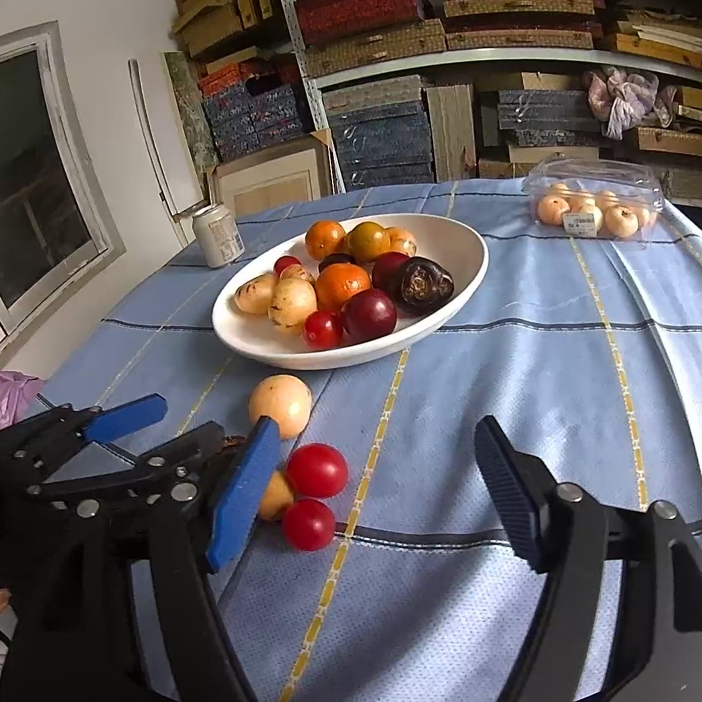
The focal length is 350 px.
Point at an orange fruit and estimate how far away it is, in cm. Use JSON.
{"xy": [338, 283], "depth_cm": 27.9}
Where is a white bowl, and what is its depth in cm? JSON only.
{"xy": [446, 241], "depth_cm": 34.8}
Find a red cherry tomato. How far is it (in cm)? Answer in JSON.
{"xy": [309, 524], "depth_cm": 14.7}
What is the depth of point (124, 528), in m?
0.061
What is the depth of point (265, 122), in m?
1.336
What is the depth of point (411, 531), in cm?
15.5
